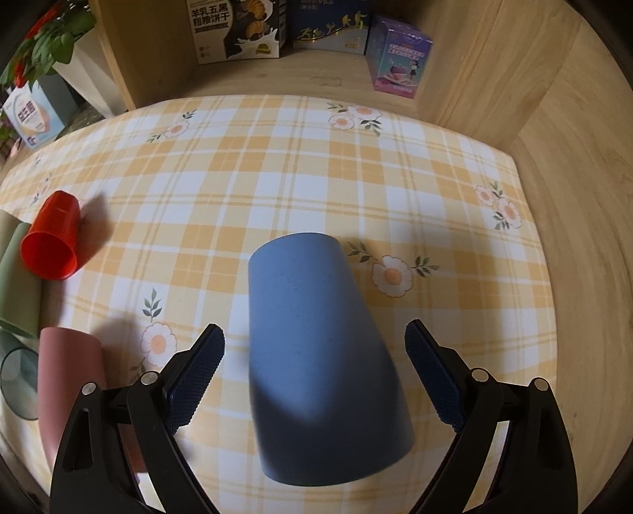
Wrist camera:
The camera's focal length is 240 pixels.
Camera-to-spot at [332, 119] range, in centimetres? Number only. 22.9
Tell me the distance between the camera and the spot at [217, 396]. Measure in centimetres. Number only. 12.8
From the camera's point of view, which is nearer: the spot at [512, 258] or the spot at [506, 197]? spot at [512, 258]
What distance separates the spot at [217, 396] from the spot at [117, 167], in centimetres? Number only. 26.1
